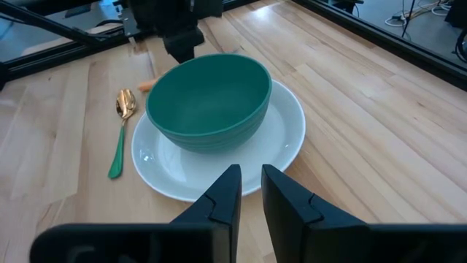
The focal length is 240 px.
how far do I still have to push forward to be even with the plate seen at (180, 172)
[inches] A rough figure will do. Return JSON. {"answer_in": 6}
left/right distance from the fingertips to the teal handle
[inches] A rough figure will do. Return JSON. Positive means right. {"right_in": -7}
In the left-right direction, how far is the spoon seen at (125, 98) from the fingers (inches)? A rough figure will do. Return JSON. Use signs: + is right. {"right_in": -8}
